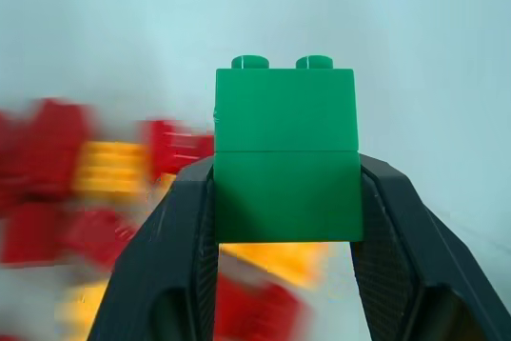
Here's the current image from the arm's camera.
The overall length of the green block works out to 31 mm.
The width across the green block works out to 19 mm.
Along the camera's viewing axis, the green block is 83 mm out.
